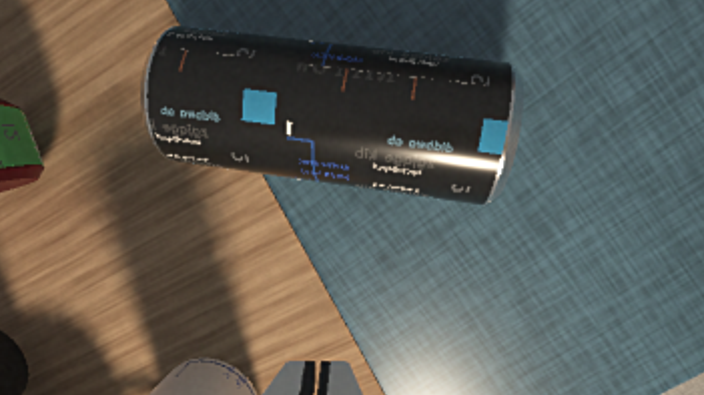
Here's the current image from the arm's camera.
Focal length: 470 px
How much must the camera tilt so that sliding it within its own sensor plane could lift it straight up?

78 deg

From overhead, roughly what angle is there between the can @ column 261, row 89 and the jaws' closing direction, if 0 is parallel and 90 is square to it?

7 deg

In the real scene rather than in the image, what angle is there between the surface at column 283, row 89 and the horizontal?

15 deg

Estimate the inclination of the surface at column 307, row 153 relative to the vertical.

58 deg

